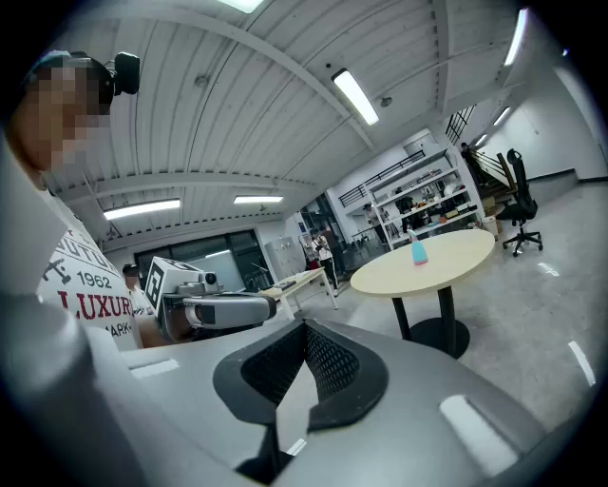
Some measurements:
In camera coordinates, the spot at (220, 228) has a depth of 3.65 m.
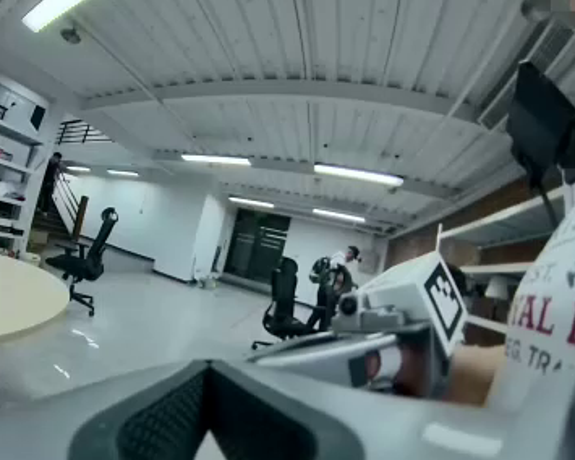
In camera coordinates, the spot at (378, 209) has a depth of 5.68 m.
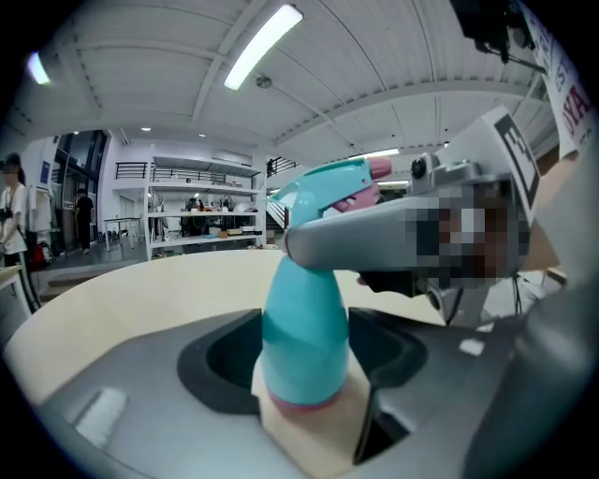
In camera coordinates, the spot at (313, 125) has a depth of 2.23 m.
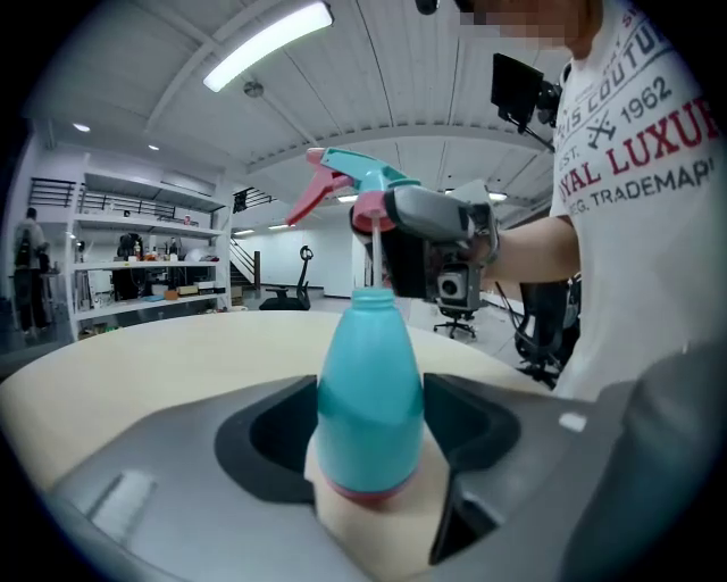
In camera coordinates, the spot at (349, 239) has a depth of 5.05 m.
